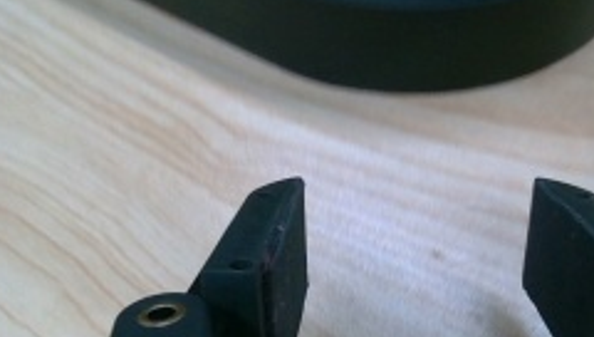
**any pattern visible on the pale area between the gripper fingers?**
Yes, it has streaky grain lines running across it.

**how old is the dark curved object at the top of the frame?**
I can't tell its age from the photo.

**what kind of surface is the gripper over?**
It's over a light-coloured surface that looks like wood.

**How much is the distance from the table near (35, 154) to the surface at (585, 229)?**
Approximately 14.0 centimeters

**Can you tell how far the surface at (483, 199) is from the camera?**
Approximately 12.6 centimeters

**depth of the table near (35, 154)**
Approximately 15.7 centimeters

**If I'm looking through this camera, how far away is the point near (407, 43)?**
Approximately 13.4 centimeters

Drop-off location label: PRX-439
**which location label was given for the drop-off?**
PRX-439

